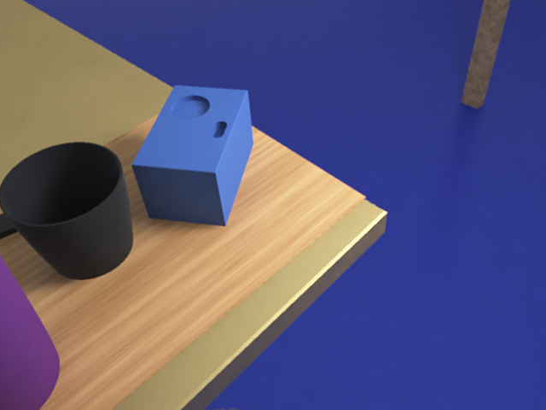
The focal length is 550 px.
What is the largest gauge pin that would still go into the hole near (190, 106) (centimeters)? 3.3
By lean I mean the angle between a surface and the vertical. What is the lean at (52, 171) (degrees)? 6
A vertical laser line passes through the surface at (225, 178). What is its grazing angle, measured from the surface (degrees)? 0
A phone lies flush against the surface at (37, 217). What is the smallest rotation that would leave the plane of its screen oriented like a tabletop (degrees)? 81
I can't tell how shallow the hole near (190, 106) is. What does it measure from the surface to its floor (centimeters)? 0.5
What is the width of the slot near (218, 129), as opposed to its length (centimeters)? 1.1
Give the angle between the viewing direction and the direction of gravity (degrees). 44
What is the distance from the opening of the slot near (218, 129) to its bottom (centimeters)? 0.8
